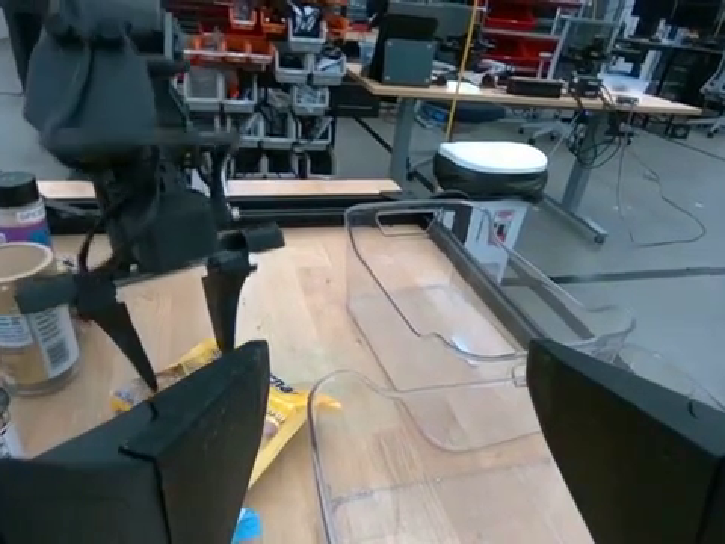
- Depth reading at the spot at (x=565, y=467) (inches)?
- Estimated at 3.6in.
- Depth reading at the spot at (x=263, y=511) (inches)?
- The camera is 12.7in from the spot at (x=263, y=511).
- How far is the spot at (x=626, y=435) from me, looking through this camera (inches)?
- Looks like 2.9in.
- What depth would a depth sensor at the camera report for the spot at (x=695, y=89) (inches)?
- It's about 208.2in away.
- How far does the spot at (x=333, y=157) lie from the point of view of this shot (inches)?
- Approximately 92.1in.
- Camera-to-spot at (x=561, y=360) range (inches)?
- Roughly 3.7in from the viewpoint.
